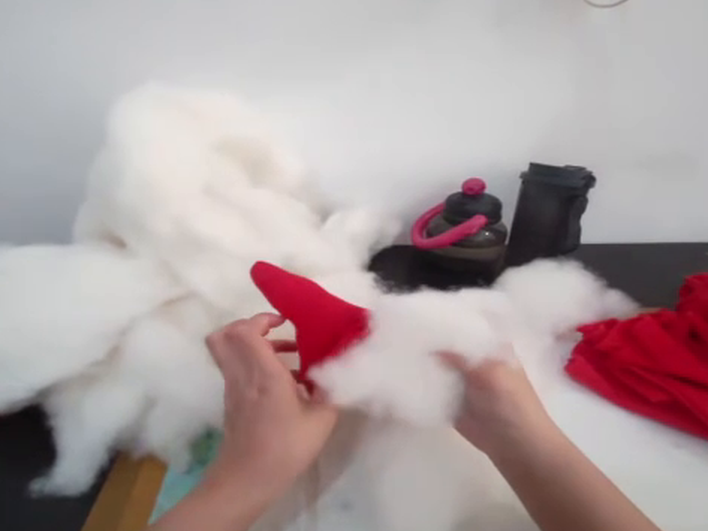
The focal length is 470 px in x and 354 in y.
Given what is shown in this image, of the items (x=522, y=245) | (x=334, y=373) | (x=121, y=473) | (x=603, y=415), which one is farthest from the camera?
(x=522, y=245)

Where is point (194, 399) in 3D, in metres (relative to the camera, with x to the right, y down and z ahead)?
(-0.126, 0.141, 0.384)

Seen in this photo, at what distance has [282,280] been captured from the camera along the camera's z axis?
0.320 metres

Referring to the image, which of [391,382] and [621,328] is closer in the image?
[391,382]

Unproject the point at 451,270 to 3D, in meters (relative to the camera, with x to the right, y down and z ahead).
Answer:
(0.149, 0.011, 0.723)

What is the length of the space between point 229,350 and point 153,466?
0.534 ft

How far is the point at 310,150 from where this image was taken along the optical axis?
0.601m

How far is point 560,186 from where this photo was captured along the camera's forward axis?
0.571m

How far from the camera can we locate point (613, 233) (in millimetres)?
703

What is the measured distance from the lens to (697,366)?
0.420 meters

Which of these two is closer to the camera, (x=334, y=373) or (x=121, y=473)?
(x=334, y=373)

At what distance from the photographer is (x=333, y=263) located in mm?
450

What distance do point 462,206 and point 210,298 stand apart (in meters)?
0.367

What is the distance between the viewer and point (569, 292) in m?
0.492

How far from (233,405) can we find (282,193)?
33.4cm

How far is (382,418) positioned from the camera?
11.94 inches

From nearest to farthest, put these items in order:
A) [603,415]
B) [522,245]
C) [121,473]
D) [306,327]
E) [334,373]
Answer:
[334,373]
[306,327]
[121,473]
[603,415]
[522,245]

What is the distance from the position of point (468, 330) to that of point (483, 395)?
0.182ft

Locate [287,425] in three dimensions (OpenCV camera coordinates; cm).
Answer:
(-4.0, 12.6, 28.9)

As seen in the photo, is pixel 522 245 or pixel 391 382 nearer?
pixel 391 382

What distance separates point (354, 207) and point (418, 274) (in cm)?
17.1

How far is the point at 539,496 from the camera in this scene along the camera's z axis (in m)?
0.287

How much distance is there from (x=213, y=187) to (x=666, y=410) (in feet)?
1.552
